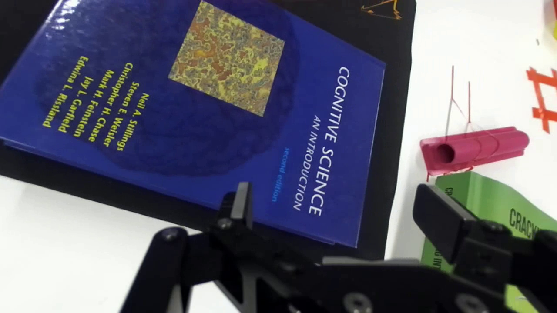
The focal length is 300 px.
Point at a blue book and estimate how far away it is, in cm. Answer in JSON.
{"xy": [186, 96], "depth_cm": 21.4}
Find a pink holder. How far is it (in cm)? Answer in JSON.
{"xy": [455, 152], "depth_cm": 33.3}
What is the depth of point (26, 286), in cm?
18.9
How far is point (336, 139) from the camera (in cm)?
25.2
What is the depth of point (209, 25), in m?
0.233
